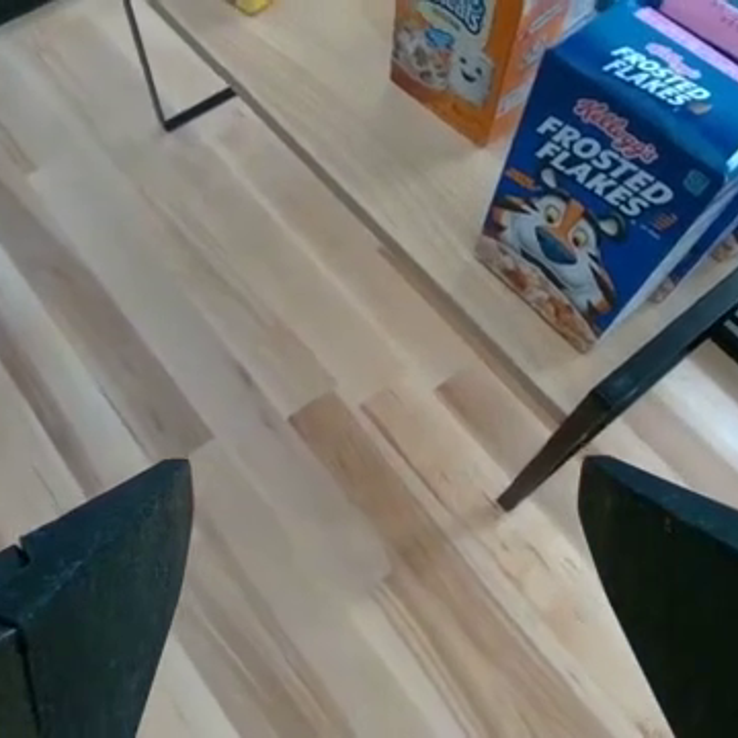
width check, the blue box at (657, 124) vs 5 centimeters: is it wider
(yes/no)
yes

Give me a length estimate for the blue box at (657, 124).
12.3 centimeters, roughly.

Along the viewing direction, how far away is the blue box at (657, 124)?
It's 20.3 centimeters away.

